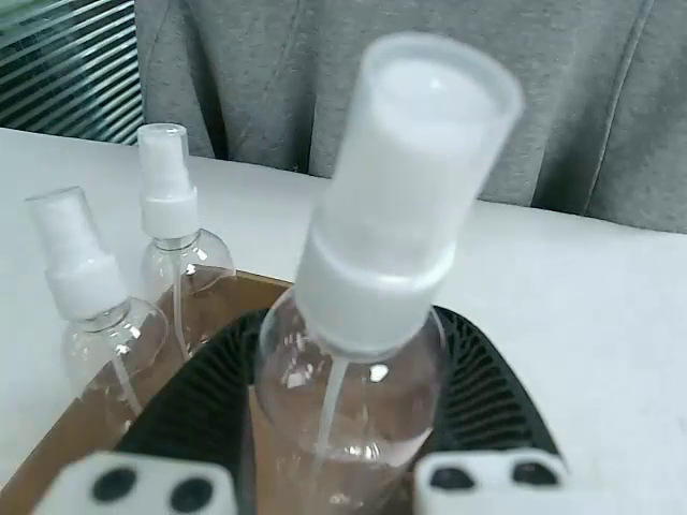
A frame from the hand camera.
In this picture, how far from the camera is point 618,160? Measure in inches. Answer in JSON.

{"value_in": 14.3}

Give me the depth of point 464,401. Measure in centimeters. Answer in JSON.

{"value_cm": 9.4}

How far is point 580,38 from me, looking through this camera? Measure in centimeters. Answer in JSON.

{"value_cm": 32.2}

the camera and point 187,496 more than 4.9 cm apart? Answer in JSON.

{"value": true}

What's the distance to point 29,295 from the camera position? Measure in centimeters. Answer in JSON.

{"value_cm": 32.2}

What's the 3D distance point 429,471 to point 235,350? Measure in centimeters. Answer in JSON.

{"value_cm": 5.2}

